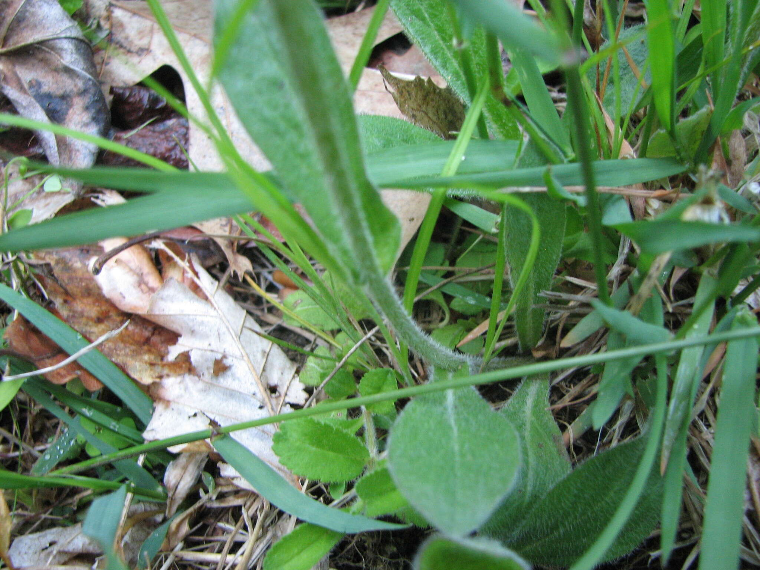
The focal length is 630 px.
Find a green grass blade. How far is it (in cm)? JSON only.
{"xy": [558, 172], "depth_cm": 14.4}
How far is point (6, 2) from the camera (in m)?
0.251
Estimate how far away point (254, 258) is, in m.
0.228
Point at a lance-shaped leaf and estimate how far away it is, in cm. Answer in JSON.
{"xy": [544, 256], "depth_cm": 16.0}
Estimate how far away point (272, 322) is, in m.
0.215
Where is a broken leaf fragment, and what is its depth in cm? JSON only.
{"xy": [427, 103], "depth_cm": 19.9}
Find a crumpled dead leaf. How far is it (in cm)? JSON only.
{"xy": [211, 356], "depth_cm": 20.3}
